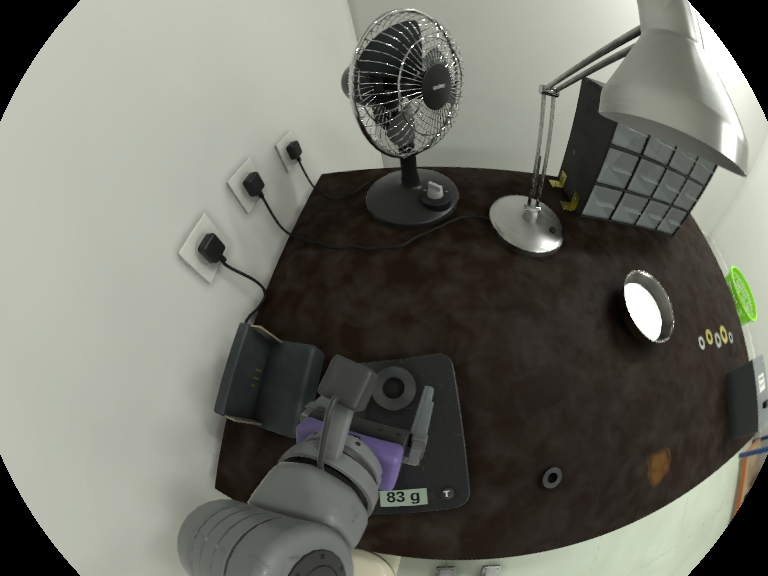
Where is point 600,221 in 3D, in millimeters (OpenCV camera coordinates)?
(521, -160, 434)

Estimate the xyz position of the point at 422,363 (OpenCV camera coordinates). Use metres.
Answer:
(0.053, 0.105, 0.336)

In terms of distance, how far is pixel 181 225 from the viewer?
0.285 metres

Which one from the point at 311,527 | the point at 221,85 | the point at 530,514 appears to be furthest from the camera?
the point at 221,85

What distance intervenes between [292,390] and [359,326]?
0.147m

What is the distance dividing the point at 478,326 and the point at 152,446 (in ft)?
1.763

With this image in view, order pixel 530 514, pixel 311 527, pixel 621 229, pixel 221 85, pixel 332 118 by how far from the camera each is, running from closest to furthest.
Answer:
pixel 311 527, pixel 530 514, pixel 221 85, pixel 621 229, pixel 332 118

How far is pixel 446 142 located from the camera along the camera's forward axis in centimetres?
132.4

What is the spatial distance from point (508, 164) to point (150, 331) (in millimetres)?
1799

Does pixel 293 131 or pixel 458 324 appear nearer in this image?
pixel 458 324

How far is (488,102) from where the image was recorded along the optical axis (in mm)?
1039

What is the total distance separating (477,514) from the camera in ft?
0.731

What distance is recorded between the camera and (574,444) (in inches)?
9.48

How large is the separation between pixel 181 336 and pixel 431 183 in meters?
0.523

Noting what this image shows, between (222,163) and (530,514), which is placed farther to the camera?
(222,163)

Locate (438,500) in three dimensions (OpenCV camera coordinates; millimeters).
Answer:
(69, 267, 233)

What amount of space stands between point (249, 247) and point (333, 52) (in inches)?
33.19

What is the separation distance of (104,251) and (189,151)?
201mm

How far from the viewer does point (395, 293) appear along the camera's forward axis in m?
0.423

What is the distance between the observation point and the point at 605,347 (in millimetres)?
301

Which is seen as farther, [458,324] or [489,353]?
[458,324]

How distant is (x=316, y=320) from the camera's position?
0.420 m

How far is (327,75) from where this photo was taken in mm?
649
